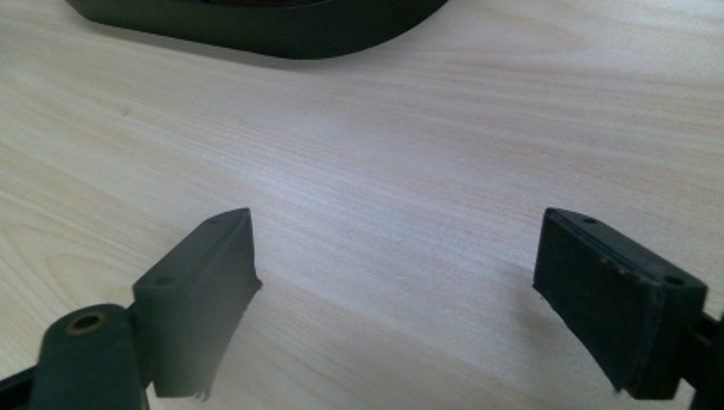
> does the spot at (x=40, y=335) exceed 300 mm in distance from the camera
No.
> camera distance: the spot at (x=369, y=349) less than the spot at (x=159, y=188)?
Yes.
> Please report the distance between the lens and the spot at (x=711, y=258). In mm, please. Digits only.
110
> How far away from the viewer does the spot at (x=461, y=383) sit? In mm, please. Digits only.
113
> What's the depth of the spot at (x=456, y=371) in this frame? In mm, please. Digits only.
115
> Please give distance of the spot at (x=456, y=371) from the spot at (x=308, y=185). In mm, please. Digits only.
88
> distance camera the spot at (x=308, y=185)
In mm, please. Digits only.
153
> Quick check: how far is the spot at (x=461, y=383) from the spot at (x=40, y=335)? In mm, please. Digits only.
172
